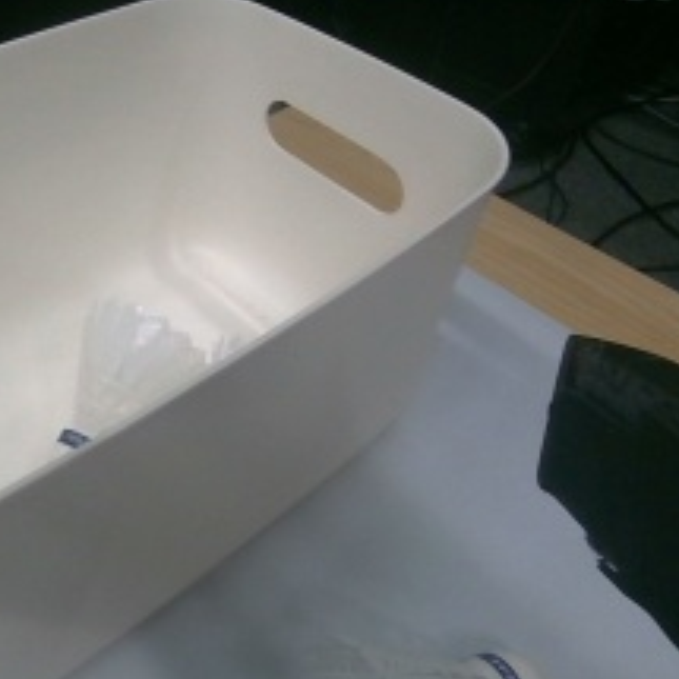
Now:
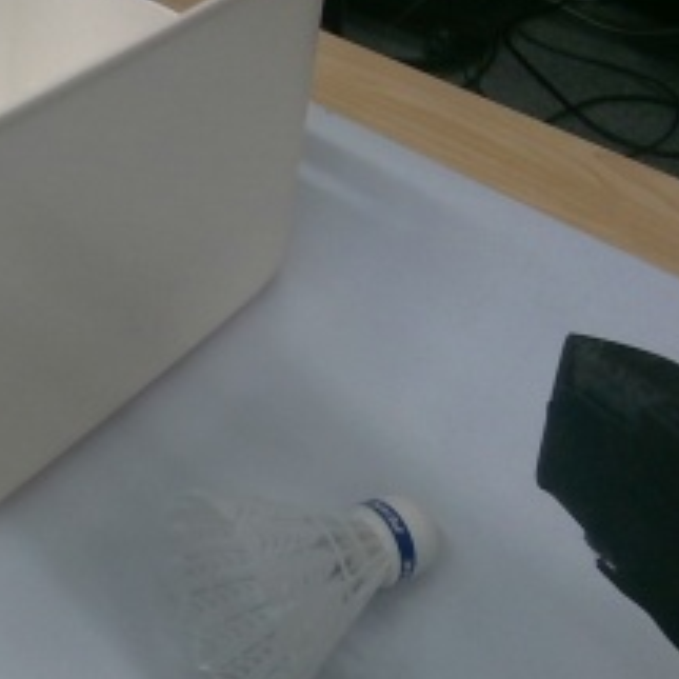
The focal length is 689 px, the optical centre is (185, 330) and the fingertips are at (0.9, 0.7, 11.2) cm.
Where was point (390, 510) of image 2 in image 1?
[507, 667]
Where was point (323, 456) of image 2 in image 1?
[438, 599]
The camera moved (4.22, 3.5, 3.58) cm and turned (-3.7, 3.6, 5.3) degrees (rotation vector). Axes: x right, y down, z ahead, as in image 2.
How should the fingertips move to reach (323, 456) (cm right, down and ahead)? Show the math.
In image 1: (438, 599)
Lens distortion: small
Corrected for the turn = (438, 599) rotated by (3.7, -3.6, -5.3) degrees = (406, 523)
Parallax in x = 406 - 323 = 83 px
Pixels from centre = 406 - 185 = 221 px
Depth = (focal length * move right - pixels from centre * move ahead) / parallax = (689 * 4.22 - 221 * 3.58) / 83 = (2907.58 - 791.18) / 83 = 2116.4 / 83 = 25.5 cm
Right of the camera = (x - centre x) * depth / focal length = (323 - 185) * 25.5 / 689 = 5.1 cm
Down from the camera = (y - centre y) * depth / focal length = (456 - 330) * 25.5 / 689 = 4.7 cm
From the fingertips = (right, down, depth) - fingertips = (5.1, 4.7, 25.5) - (0.9, 0.7, 11.2) = (4.2, 4.0, 14.3) cm
Is that point where the fingertips would close? no
